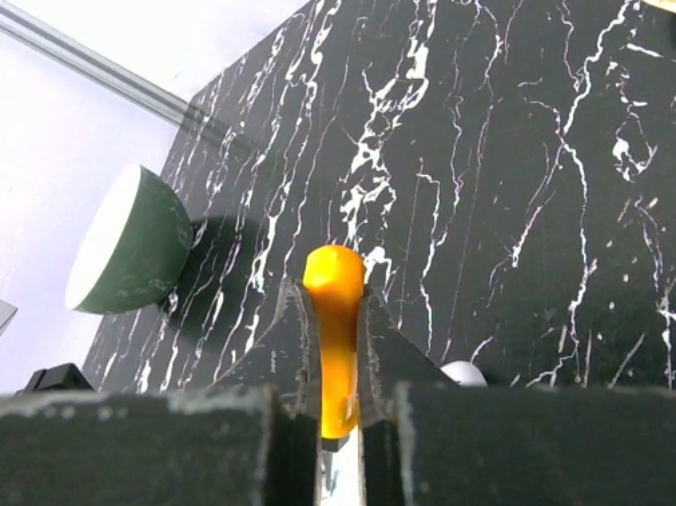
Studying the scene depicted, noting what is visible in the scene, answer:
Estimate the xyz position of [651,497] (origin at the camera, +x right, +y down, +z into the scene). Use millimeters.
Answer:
(19, 15, 32)

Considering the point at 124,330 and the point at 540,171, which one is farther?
the point at 124,330

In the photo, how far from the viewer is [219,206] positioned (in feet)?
1.673

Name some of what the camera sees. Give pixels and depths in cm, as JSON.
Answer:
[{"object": "screwdriver", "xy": [333, 275], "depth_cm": 12.8}]

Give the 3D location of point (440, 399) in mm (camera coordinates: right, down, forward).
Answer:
(7, 10, 36)

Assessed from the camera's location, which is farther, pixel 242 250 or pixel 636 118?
pixel 242 250

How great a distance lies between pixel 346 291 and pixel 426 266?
5.17 inches

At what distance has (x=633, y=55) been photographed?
0.669 ft

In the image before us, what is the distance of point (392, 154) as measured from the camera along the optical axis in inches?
12.30

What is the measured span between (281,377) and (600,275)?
140 millimetres

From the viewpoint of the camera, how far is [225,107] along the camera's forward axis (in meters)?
0.635

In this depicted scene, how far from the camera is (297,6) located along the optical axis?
0.563m

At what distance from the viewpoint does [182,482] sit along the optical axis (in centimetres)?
3.4

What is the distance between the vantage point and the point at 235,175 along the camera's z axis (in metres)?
0.510

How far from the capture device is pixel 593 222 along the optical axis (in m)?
0.191

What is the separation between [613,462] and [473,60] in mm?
286

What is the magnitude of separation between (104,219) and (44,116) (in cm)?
24.7

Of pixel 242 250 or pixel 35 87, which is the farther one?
pixel 35 87
